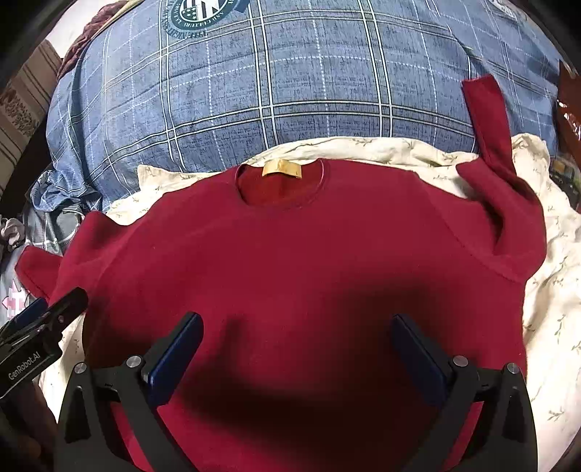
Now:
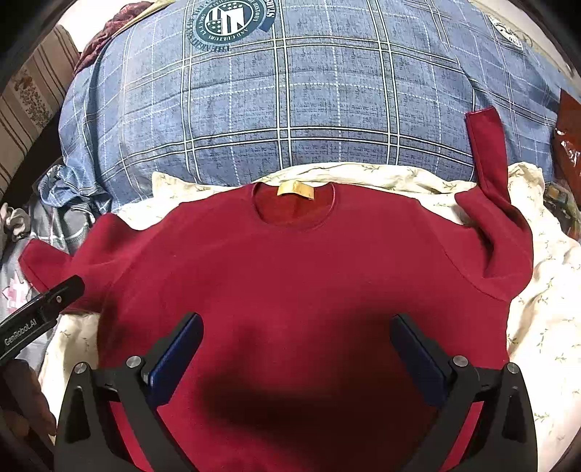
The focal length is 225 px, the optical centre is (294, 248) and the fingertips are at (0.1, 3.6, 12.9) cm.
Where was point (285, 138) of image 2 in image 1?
[268, 117]
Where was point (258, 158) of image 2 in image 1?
[242, 139]
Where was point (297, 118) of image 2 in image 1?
[280, 95]
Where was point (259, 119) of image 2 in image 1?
[240, 99]
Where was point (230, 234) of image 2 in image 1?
[211, 220]
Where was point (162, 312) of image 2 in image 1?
[146, 307]
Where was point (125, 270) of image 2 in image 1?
[109, 266]
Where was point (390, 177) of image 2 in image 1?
[385, 150]
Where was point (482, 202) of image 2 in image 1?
[486, 174]
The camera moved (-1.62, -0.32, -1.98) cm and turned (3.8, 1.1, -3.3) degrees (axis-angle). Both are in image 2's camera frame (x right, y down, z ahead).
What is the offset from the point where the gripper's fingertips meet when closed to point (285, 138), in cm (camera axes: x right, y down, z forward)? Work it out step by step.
Match in image 1: (268, 117)
Lens distortion: too large to triangulate
Depth by eye ≈ 28.4 cm
Right of the camera ≈ -1.3 cm
Down from the camera ≈ -15.2 cm
From the fingertips = (right, down, depth) - fingertips = (-1.3, -15.2, 28.4) - (0.1, 3.6, 12.9) = (-1.4, -18.8, 15.5) cm
Would the fingertips close on that exact spot? no
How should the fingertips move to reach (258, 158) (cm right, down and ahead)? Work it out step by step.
Match in image 1: (242, 139)
Lens distortion: too large to triangulate
Depth by eye ≈ 30.3 cm
Right of the camera ≈ -5.3 cm
Down from the camera ≈ -13.1 cm
From the fingertips = (right, down, depth) - fingertips = (-5.3, -13.1, 30.3) - (0.1, 3.6, 12.9) = (-5.4, -16.7, 17.4) cm
Would the fingertips close on that exact spot? no
